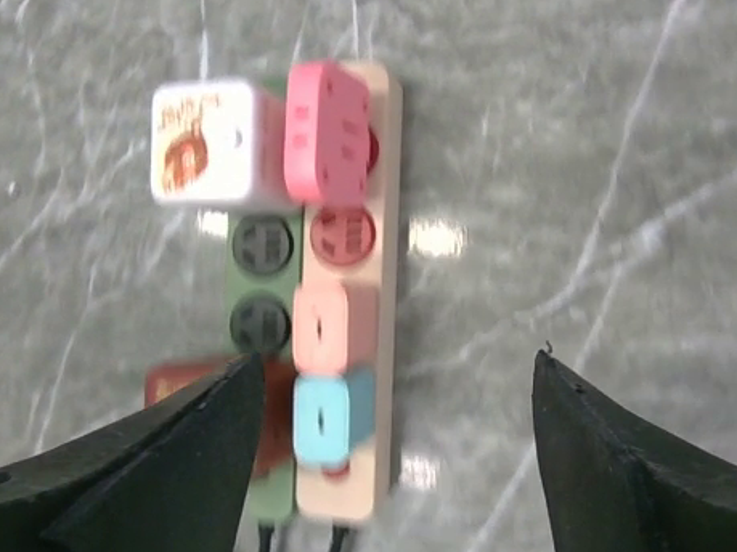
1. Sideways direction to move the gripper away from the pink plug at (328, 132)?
right
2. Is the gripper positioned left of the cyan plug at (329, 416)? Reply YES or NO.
NO
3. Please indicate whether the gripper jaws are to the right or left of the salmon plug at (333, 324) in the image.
right
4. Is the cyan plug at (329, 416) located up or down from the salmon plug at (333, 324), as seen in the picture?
down
